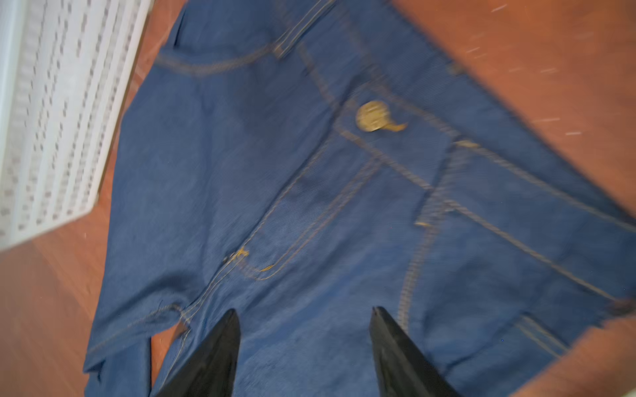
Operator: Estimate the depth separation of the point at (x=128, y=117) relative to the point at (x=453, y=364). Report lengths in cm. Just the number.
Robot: 6.8
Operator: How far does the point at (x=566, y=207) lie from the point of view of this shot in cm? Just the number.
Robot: 14.2
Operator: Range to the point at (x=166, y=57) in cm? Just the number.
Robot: 22.4
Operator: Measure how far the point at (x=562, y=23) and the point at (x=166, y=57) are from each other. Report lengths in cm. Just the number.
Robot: 31.2
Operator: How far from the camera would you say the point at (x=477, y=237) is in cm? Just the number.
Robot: 15.8
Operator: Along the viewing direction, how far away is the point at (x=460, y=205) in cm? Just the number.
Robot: 15.9
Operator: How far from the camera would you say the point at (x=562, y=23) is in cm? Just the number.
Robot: 13.8
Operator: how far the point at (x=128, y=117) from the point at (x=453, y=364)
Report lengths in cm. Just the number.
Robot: 36.8
